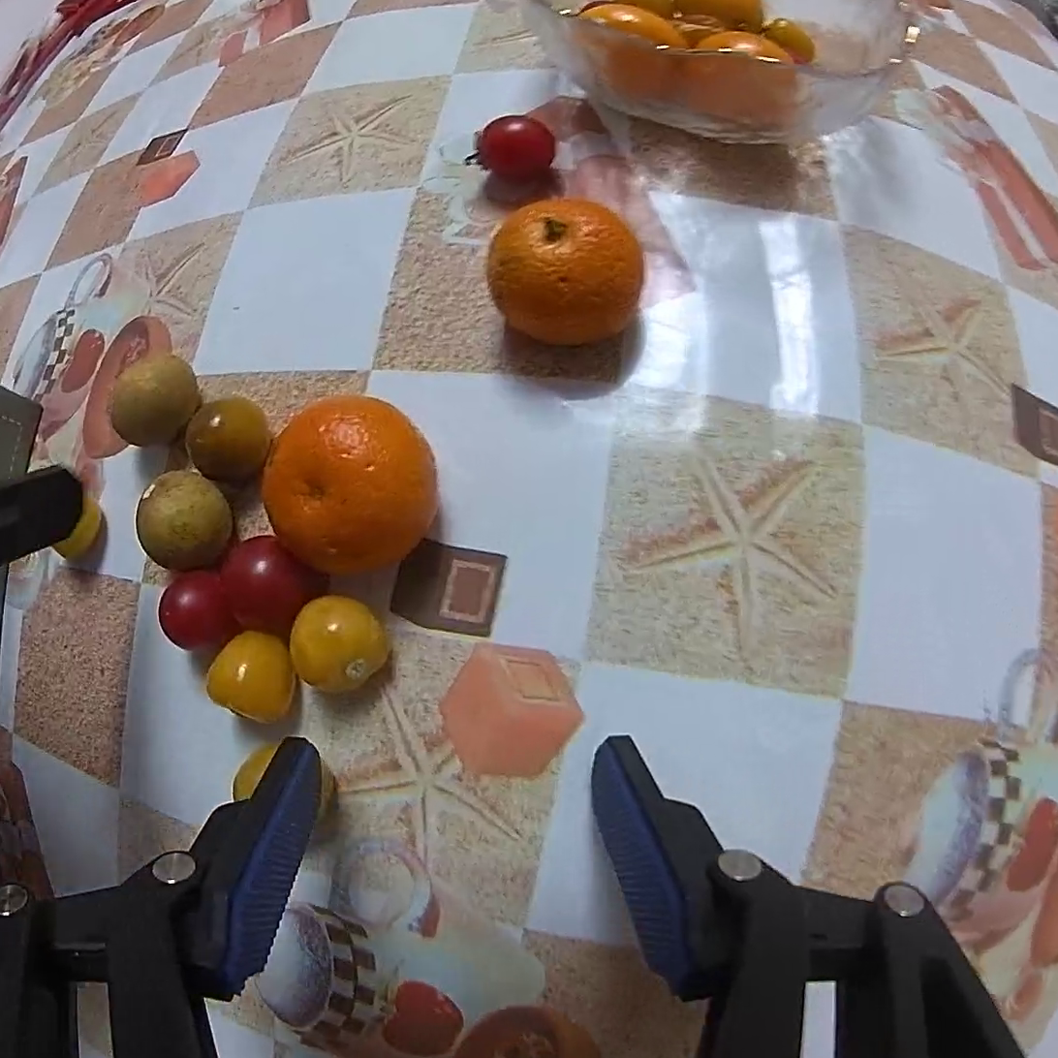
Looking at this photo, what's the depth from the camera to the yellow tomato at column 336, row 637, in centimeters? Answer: 12.4 centimeters
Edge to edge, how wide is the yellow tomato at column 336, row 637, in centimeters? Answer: 2.1 centimeters
